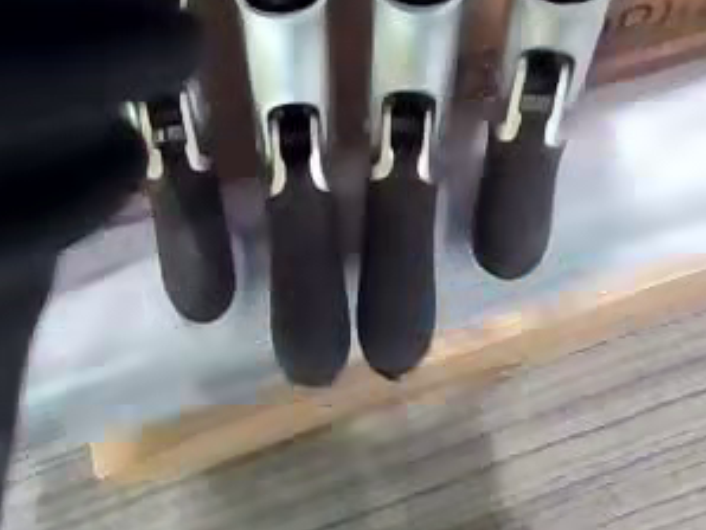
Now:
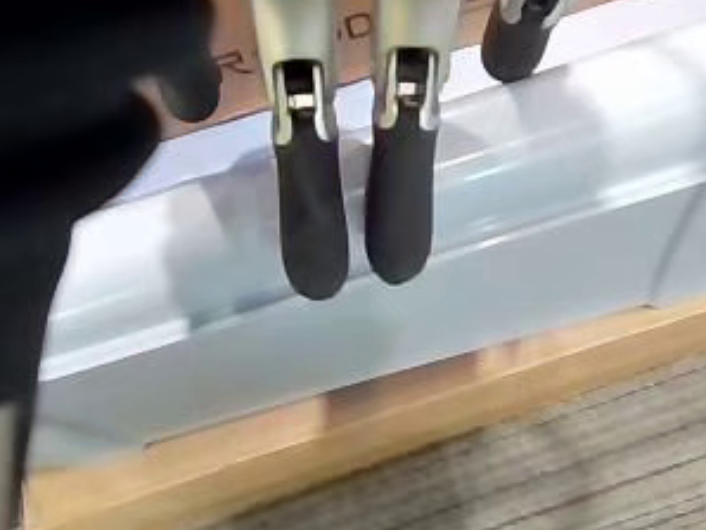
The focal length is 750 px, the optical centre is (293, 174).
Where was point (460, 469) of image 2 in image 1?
[501, 396]
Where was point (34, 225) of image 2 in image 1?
on the gripper
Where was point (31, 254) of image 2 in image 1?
on the gripper
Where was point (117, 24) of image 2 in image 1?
on the gripper
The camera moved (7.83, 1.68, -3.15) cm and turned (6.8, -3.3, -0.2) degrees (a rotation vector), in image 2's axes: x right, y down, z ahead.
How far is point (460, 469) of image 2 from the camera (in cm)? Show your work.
Match in image 1: (501, 396)
Lens distortion: small
Corrected for the turn = (501, 396) rotated by (-6.8, 3.3, 0.2) degrees = (558, 503)
Shift in x = 558 - 460 = 98 px
Pixels from centre = 558 - 293 = 265 px
Depth = (focal length * move right - pixels from centre * move ahead) / shift = (750 * 7.83 - 265 * (-3.15)) / 98 = (5872.5 - (-834.75)) / 98 = 6707.25 / 98 = 68.4 cm
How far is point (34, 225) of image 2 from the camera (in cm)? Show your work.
Match in image 1: it moves with the camera, so can't triangulate
Depth: about 6.3 cm
